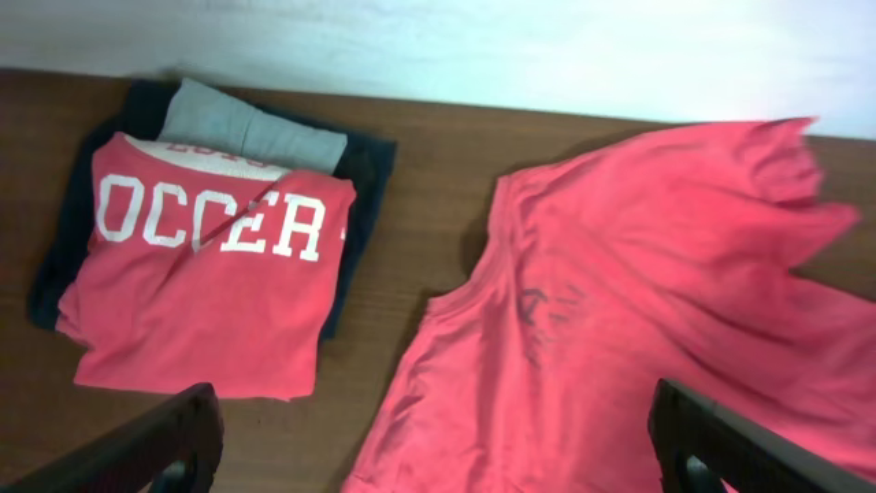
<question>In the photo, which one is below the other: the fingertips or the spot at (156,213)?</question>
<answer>The fingertips appear below the spot at (156,213) in the photo.</answer>
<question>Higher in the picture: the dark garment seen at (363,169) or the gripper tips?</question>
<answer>In the picture, the dark garment seen at (363,169) appears higher than the gripper tips.</answer>
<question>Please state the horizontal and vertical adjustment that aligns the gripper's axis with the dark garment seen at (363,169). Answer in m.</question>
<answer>In the gripper's frame, pointing the fingers straight at the dark garment seen at (363,169) calls for a shift of 0.073 m to the left and 0.049 m down.</answer>
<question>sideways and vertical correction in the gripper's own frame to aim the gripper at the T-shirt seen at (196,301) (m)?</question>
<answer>The sideways and vertical offset from the gripper's axis to the T-shirt seen at (196,301) is 0.186 m to the left and 0.115 m down.</answer>
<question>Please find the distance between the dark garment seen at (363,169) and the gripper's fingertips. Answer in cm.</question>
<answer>Around 36.0 cm to the dark garment seen at (363,169).</answer>
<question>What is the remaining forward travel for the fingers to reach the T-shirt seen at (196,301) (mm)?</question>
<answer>I'd say 216 mm.</answer>
